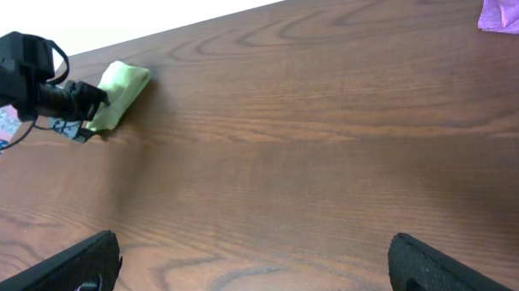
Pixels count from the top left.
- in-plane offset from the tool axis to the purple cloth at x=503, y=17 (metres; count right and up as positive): [0.312, 0.082]
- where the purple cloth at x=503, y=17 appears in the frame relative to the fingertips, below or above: above
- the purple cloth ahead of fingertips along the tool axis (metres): 0.312
